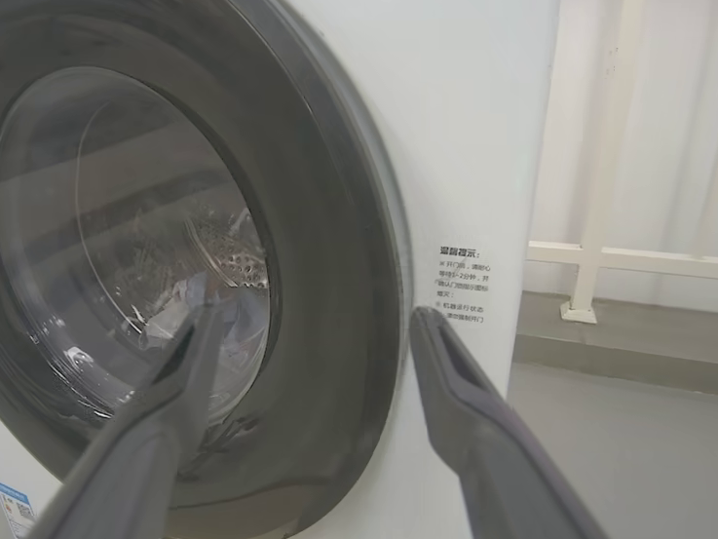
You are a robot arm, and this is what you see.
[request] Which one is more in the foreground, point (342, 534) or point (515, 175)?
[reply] Point (515, 175) is closer to the camera.
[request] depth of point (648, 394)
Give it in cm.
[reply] That's 93.6 cm.
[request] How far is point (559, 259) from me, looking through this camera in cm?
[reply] Somewhere near 102.7 cm.
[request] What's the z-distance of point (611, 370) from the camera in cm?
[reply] It's 97.4 cm away.
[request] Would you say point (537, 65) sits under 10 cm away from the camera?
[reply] No.
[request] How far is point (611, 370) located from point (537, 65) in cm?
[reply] Around 88.4 cm.
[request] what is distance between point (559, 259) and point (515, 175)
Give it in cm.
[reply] Looks like 83.8 cm.
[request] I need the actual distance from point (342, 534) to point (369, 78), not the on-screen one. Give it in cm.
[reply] That's roughly 33.2 cm.
